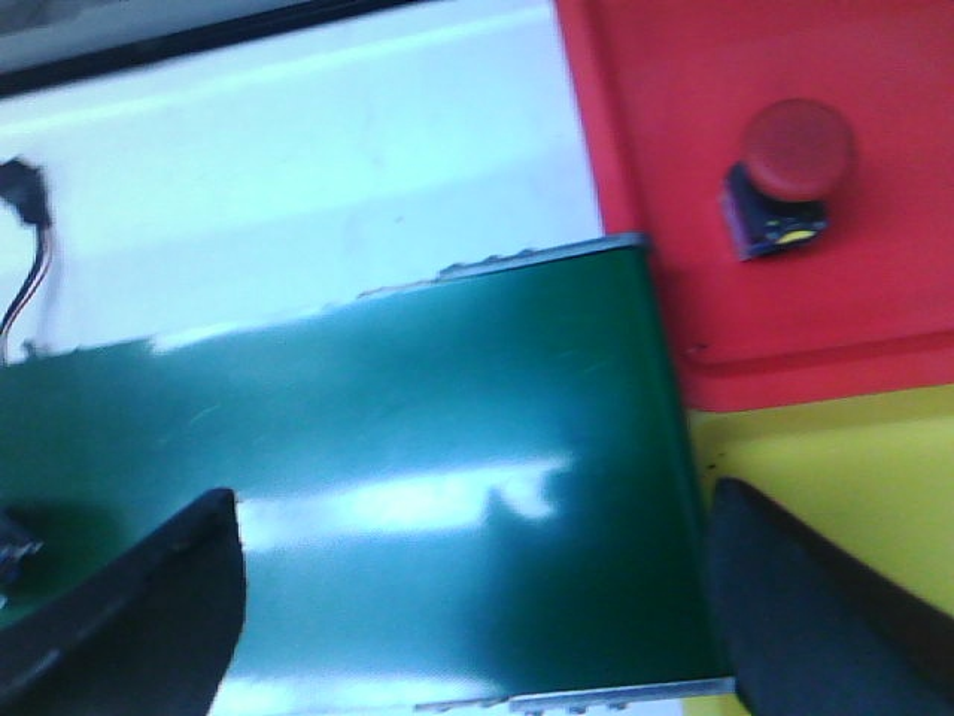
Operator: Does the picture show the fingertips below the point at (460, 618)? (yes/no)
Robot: No.
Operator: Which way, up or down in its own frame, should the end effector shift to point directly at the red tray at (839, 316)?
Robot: Down.
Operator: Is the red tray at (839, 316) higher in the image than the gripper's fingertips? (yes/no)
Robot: Yes.
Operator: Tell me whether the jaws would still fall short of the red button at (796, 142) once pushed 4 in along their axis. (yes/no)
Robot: Yes.
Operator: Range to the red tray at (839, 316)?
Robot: 12.5 in.
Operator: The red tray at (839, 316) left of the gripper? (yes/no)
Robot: No.
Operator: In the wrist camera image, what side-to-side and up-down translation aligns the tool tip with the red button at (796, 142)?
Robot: Right 4.3 in / up 1.8 in.
